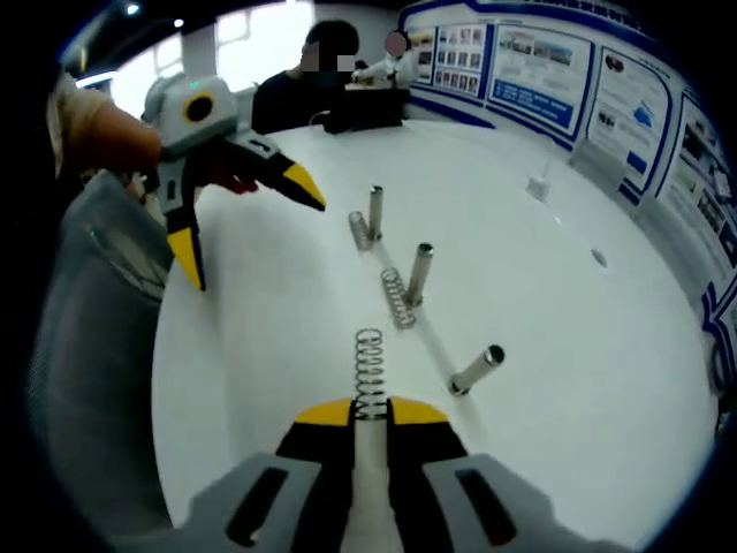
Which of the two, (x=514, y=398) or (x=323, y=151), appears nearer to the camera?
(x=514, y=398)

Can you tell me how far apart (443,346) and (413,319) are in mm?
31

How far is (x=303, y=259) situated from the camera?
0.228 metres

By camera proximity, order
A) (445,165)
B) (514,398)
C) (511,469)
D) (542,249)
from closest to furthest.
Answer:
(511,469) < (514,398) < (542,249) < (445,165)

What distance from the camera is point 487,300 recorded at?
20.4 centimetres

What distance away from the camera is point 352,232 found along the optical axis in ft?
0.833

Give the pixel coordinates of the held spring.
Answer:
[370,362]

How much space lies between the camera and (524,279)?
22.3 centimetres

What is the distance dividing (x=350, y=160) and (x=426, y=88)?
3.852 meters

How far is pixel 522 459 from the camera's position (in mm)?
114

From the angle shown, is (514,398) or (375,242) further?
(375,242)

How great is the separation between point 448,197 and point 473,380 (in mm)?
267

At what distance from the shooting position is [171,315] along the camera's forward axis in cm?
17.7

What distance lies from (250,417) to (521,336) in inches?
8.79

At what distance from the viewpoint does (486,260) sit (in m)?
0.238

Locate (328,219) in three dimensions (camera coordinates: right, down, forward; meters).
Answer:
(-0.051, -0.076, 0.272)

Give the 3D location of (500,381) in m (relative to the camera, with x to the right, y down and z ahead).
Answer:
(0.097, 0.074, 0.155)

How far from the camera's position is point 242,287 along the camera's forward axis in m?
0.203
